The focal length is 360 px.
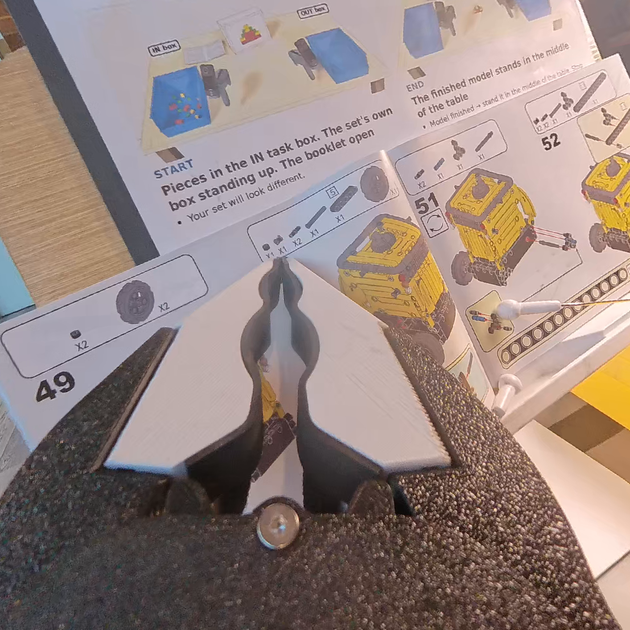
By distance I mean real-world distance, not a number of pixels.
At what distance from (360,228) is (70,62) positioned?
12.9 cm

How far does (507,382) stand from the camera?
0.595 ft

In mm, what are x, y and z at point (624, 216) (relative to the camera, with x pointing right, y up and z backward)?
(178, 58, -221)

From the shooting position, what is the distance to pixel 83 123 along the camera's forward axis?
0.127 metres

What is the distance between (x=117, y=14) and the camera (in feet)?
0.434

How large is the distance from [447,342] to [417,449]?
0.098 meters

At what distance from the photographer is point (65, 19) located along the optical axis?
4.97 inches

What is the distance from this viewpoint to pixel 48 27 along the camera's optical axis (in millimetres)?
124

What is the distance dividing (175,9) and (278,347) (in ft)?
0.483

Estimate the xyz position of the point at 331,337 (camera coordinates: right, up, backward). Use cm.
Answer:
(0.4, -0.6, -9.5)

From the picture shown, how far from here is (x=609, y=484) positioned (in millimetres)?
295

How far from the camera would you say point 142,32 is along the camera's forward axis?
0.444ft

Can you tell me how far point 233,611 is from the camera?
0.045 metres

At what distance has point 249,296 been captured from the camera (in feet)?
0.355

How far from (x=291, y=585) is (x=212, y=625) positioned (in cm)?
1.0

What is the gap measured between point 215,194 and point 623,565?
34.0cm

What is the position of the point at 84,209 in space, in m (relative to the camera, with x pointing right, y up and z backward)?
(-0.088, 0.041, -0.129)

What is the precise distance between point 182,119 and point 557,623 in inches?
6.70
